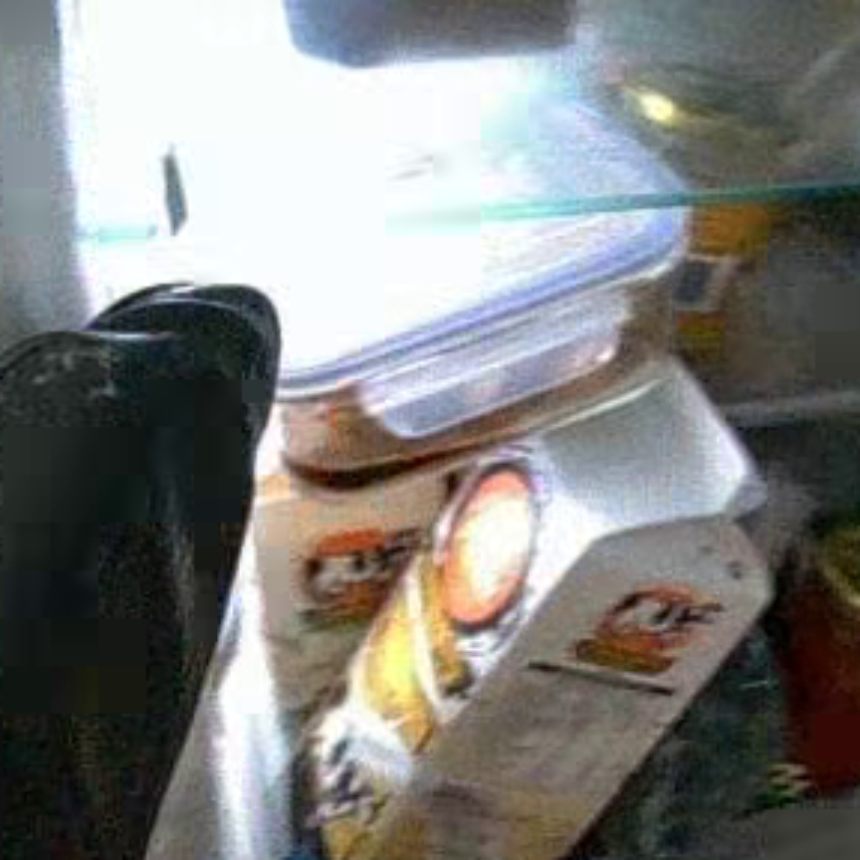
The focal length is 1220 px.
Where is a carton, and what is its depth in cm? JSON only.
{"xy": [586, 580], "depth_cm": 32.5}
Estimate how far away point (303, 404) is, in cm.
30.2
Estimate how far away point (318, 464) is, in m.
0.318
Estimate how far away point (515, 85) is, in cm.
29.4
